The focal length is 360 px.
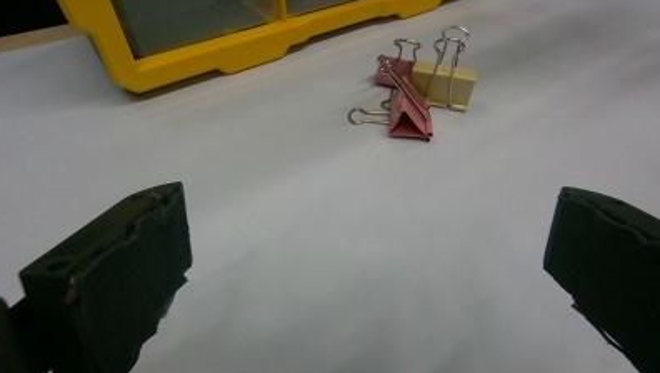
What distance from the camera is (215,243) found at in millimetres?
176

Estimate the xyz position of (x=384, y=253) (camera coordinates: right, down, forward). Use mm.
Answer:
(26, 32, 173)

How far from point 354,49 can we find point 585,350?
10.59 inches

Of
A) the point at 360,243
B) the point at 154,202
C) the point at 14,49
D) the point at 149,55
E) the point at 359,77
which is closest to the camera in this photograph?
the point at 154,202

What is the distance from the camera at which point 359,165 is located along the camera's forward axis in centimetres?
21.6

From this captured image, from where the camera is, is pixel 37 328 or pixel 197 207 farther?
pixel 197 207

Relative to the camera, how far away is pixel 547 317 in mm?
152

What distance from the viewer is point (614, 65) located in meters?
0.304

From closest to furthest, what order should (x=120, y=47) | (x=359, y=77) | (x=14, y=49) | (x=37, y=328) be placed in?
(x=37, y=328)
(x=120, y=47)
(x=359, y=77)
(x=14, y=49)

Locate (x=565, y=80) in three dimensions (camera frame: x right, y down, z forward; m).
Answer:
(0.189, -0.085, 0.286)

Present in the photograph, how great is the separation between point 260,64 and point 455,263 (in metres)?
0.221

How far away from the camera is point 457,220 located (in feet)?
0.615

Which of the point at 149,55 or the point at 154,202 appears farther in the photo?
the point at 149,55

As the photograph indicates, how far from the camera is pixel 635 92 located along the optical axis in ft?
0.904

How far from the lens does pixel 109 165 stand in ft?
0.701

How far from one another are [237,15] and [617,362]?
303 millimetres

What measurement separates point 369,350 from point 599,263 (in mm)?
93

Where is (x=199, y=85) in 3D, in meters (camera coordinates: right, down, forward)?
(-0.099, -0.076, 0.274)

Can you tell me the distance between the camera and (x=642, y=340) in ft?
0.220

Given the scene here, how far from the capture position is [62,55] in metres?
0.304

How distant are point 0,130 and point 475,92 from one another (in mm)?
328

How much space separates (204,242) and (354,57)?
20.8cm

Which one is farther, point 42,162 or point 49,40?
point 49,40
